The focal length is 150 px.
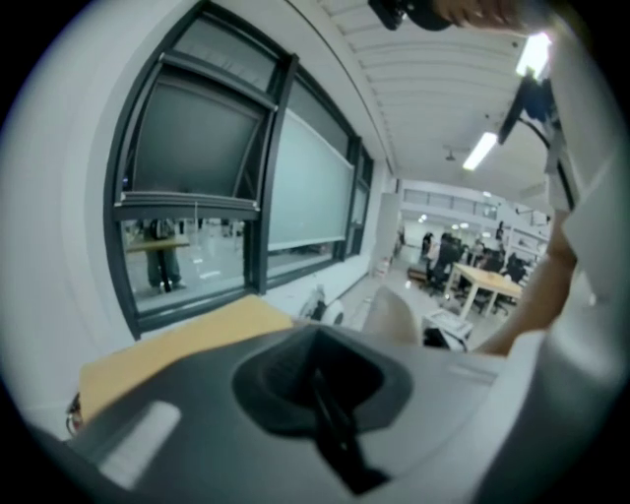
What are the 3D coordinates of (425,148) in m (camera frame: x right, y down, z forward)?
(1.875, -1.795, 1.900)

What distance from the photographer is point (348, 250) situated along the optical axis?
2.75 m

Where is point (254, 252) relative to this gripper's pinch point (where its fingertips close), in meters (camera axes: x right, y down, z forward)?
(-0.488, -0.050, 0.984)

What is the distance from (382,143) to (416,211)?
411.0 cm

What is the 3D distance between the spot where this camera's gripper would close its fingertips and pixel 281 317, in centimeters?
40.5

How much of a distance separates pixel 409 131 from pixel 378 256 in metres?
2.21

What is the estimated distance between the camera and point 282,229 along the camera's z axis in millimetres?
1310

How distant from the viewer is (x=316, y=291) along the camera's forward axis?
133.4cm

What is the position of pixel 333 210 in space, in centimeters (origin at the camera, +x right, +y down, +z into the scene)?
(22.0, -56.3, 193.8)

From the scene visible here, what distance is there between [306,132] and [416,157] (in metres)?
2.41

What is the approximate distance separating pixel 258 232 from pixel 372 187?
263.6cm

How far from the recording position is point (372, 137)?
1987 mm

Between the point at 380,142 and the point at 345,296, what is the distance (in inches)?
101.22

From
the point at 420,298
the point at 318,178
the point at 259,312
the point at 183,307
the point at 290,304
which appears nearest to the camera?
the point at 259,312

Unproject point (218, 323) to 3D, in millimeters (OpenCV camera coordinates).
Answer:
(-295, 214, 371)

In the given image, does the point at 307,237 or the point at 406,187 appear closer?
the point at 307,237

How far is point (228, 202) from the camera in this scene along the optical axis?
2.658ft

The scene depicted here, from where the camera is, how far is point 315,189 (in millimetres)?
1553

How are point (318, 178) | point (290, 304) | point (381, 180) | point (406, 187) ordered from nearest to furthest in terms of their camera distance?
point (290, 304), point (318, 178), point (381, 180), point (406, 187)

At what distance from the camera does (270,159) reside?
3.046 ft

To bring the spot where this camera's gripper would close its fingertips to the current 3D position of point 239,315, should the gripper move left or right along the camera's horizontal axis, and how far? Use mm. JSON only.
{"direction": "left", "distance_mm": 258}

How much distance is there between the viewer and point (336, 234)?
7.104ft

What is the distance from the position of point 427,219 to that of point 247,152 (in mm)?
6225

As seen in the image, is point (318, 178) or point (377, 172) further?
point (377, 172)

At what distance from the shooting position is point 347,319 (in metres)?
1.49

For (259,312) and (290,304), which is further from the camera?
(290,304)

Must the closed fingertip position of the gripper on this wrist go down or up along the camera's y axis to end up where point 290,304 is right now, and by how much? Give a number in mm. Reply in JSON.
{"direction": "down", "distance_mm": 374}
